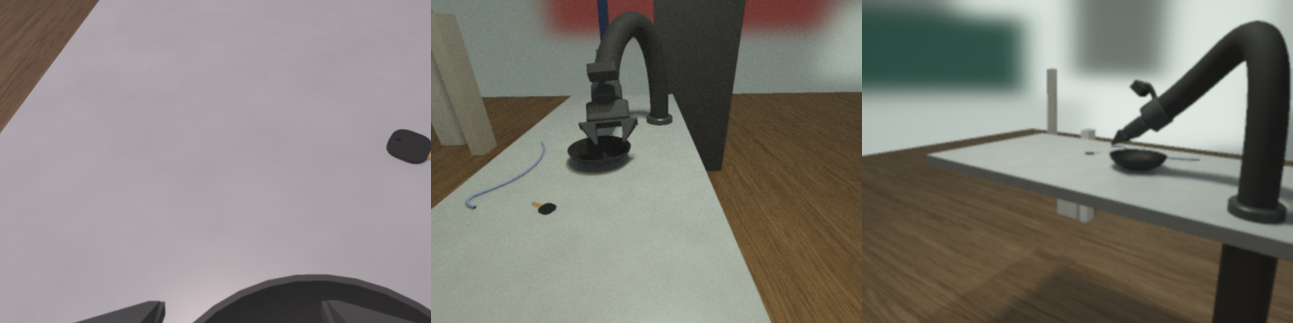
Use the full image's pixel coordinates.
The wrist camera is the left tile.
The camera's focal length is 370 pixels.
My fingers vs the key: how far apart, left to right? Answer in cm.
right by 11.8 cm

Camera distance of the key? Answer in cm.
24.5 cm

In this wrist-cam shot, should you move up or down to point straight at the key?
up

